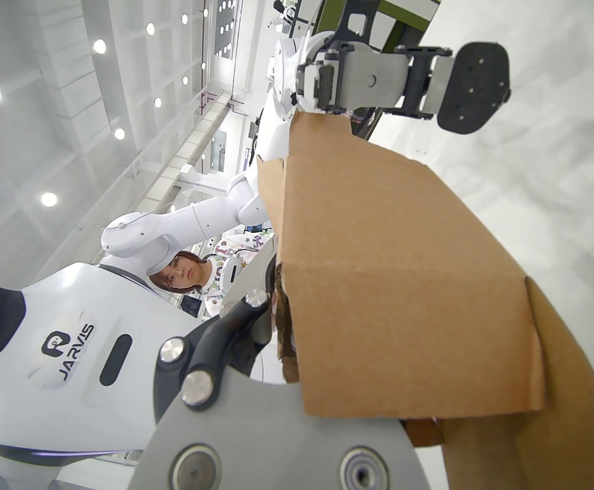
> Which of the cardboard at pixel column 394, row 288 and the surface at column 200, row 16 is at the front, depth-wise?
the cardboard at pixel column 394, row 288
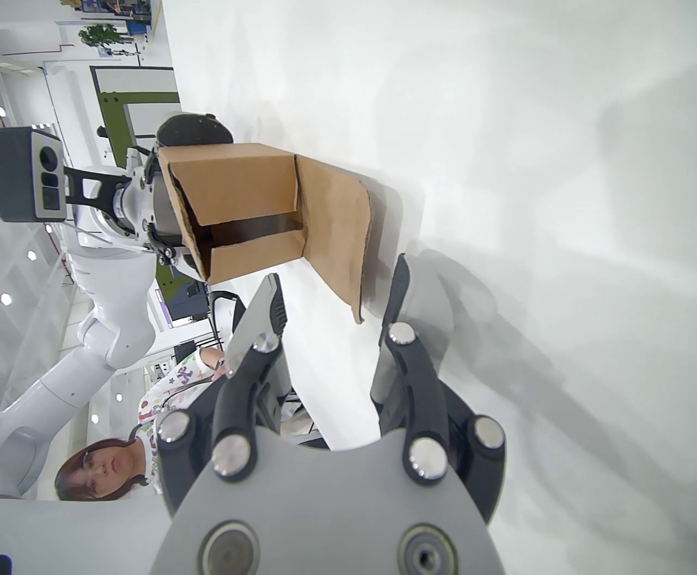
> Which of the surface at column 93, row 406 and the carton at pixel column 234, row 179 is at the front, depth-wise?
the carton at pixel column 234, row 179
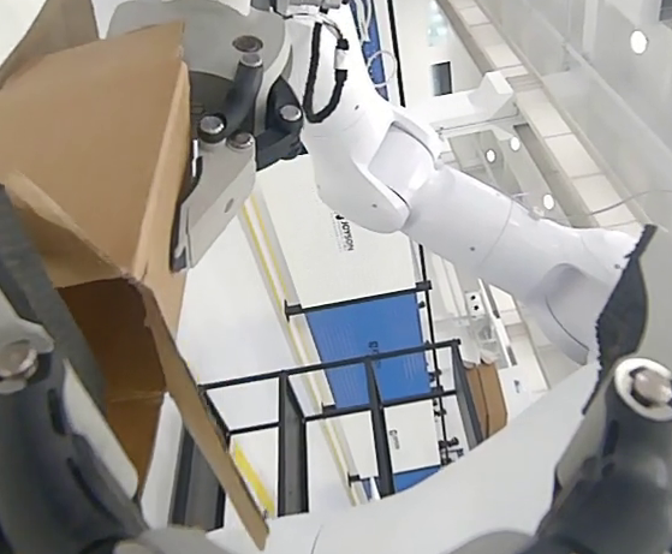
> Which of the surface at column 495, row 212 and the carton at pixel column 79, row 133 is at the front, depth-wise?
the carton at pixel column 79, row 133
